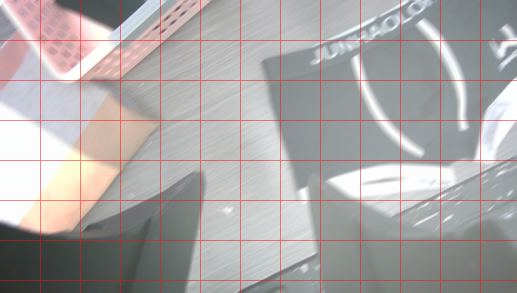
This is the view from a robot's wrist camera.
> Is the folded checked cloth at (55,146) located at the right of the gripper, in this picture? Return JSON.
{"value": false}
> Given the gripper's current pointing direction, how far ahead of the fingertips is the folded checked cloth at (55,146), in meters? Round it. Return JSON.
{"value_m": 0.10}
